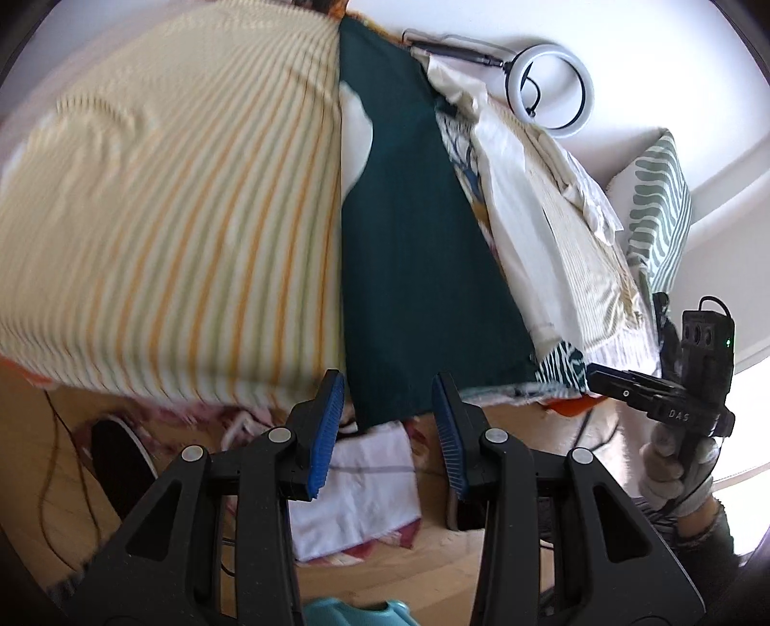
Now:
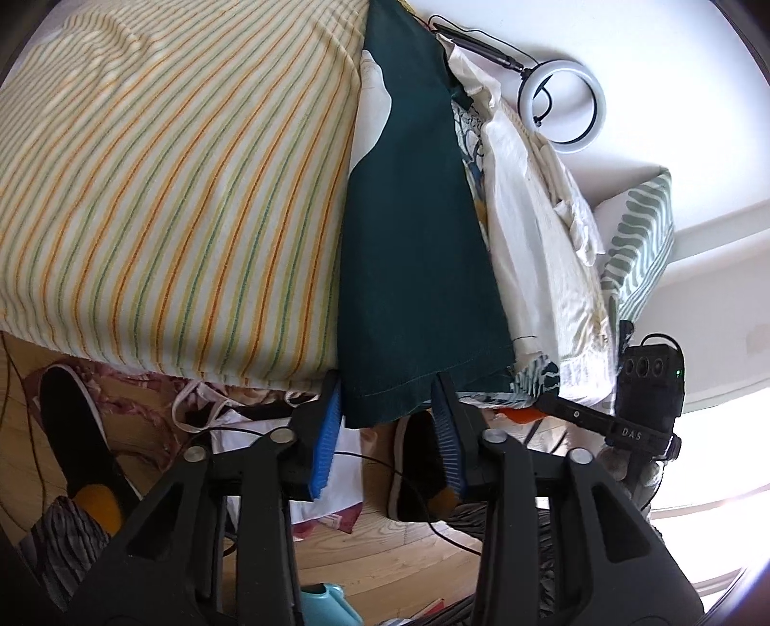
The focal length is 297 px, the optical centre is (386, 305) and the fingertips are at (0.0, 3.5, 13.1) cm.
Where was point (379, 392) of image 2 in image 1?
[391, 396]
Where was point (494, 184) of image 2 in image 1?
[491, 184]
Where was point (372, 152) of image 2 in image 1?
[361, 179]
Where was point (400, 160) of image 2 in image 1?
[389, 180]
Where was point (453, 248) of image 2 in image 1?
[453, 253]
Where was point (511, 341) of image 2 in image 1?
[527, 332]
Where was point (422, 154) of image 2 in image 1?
[411, 170]
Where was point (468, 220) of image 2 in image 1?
[467, 225]
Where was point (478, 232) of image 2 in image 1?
[479, 234]
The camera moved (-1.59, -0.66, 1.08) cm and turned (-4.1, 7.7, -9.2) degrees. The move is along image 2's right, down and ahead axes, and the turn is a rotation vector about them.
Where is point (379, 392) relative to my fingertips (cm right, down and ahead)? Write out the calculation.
In image 1: (391, 396)
Lens distortion: small
Without the rotation = (391, 396) rotated by (4.1, -7.7, 9.2) degrees = (339, 370)
Shift in x = 339 − 379 = -40 px
Pixels from centre = 339 − 386 = -47 px
Depth = (focal length × move right − pixels from centre × move ahead) / shift = (297 × (-1.59) − (-47) × 1.08) / (-40) = (-472.23 − (-50.76)) / (-40) = -421.47 / (-40) = 10.5 cm
Right of the camera = (x − centre x) × depth / focal length = (379 − 386) × 10.5 / 297 = -0.2 cm
Down from the camera = (y − centre y) × depth / focal length = (392 − 305) × 10.5 / 297 = 3.1 cm
From the fingertips = (right, down, depth) − fingertips = (-0.2, 3.1, 10.5) − (0.0, 3.5, 13.1) = (-0.2, -0.4, -2.6) cm
Between the fingers? yes
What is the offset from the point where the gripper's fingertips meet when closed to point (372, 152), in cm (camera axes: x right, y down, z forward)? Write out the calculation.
In image 1: (361, 179)
Lens distortion: small
Without the rotation = (361, 179) rotated by (4.1, -7.7, 9.2) degrees = (342, 145)
Shift in x = 342 − 372 = -30 px
Pixels from centre = 342 − 386 = -44 px
Depth = (focal length × move right − pixels from centre × move ahead) / shift = (297 × (-1.59) − (-44) × 1.08) / (-30) = (-472.23 − (-47.52)) / (-30) = -424.71 / (-30) = 14.2 cm
Right of the camera ≈ -0.7 cm
Down from the camera ≈ -8.1 cm
From the fingertips = (right, down, depth) − fingertips = (-0.7, -8.1, 14.2) − (0.0, 3.5, 13.1) = (-0.7, -11.6, 1.1) cm
Between the fingers? no
